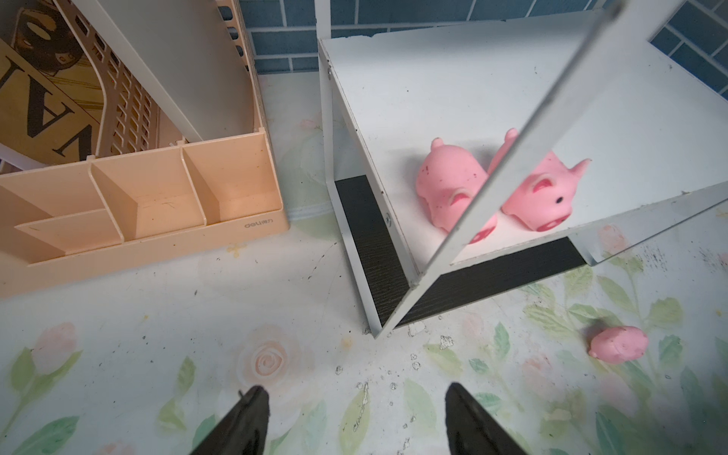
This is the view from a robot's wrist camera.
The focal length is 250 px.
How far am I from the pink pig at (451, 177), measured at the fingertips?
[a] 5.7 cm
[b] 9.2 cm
b
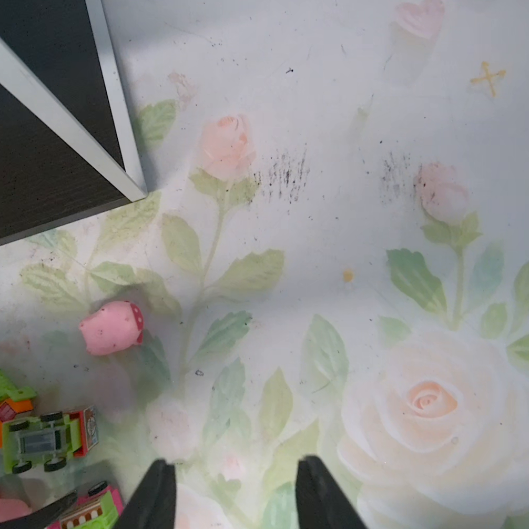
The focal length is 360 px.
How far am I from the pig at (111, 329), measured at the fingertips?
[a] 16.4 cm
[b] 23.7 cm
a
